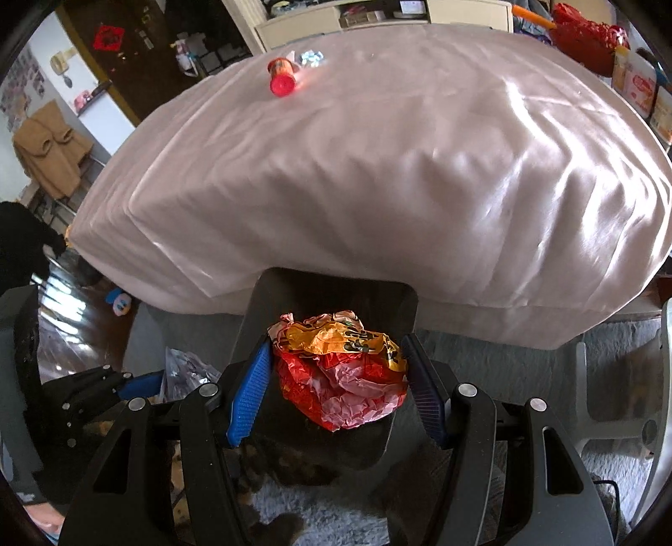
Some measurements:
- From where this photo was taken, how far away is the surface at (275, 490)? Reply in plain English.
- Around 14.3 inches.
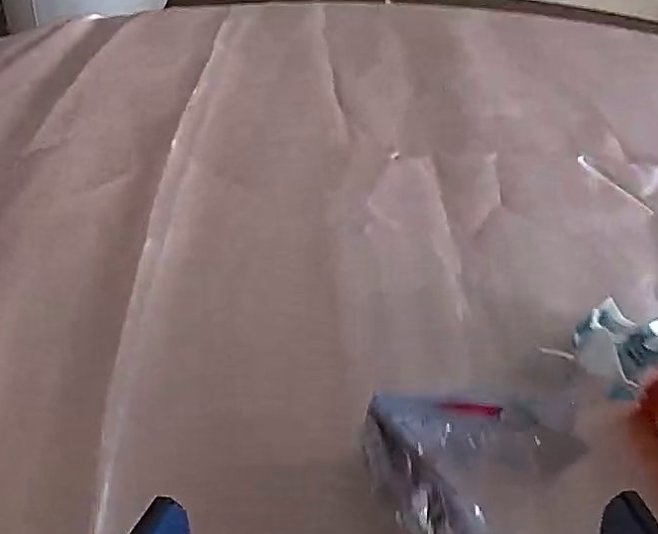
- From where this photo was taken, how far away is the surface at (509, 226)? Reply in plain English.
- Around 9.5 inches.
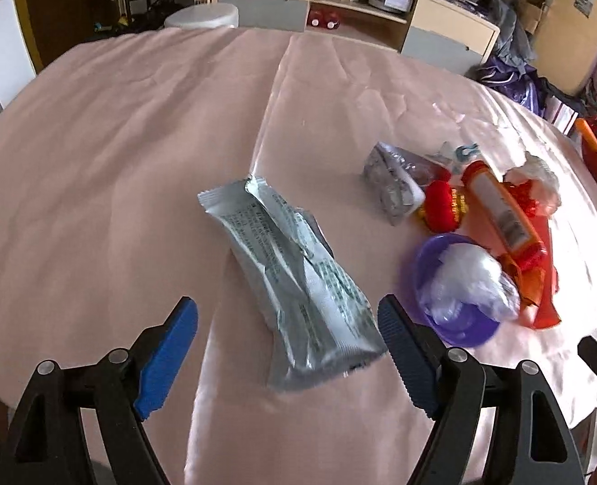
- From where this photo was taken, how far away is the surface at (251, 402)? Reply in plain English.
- Around 4.6 inches.
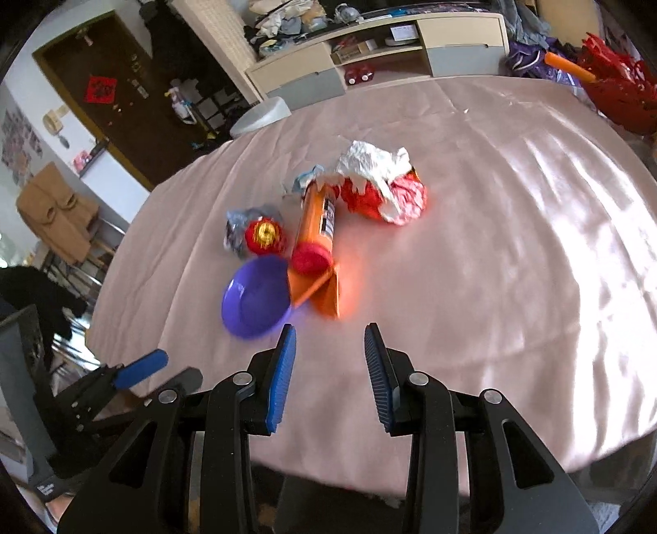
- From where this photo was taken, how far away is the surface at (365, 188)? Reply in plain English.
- Around 6.9 inches.
